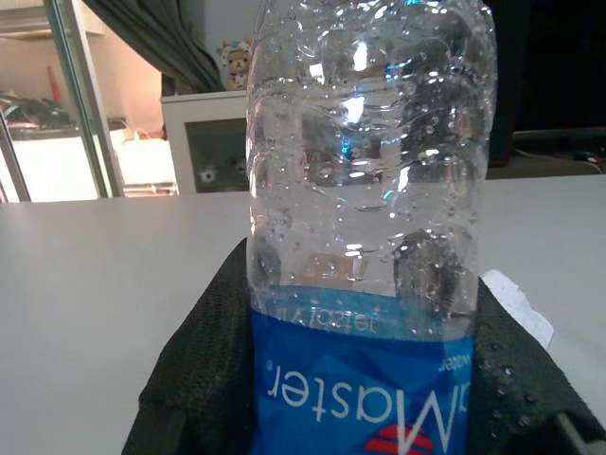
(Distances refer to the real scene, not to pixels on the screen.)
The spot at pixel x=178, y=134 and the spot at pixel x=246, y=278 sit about 110.5 cm from each other.
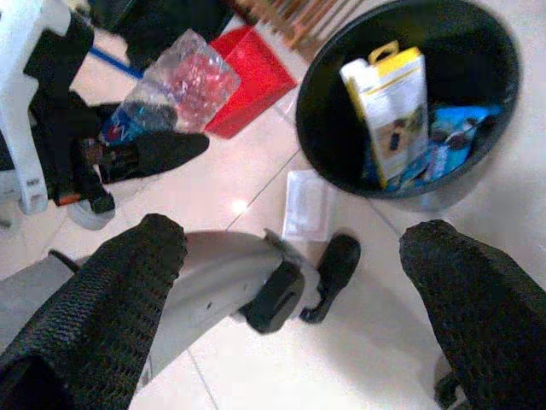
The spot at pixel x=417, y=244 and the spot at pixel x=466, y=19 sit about 41.5 cm from each other.
